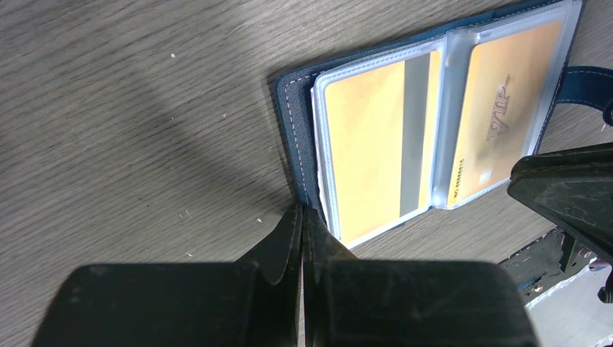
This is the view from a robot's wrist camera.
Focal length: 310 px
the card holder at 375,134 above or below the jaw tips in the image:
above
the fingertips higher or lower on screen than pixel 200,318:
higher
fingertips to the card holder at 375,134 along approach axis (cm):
1.8
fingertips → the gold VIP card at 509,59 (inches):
4.6
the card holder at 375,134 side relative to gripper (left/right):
right
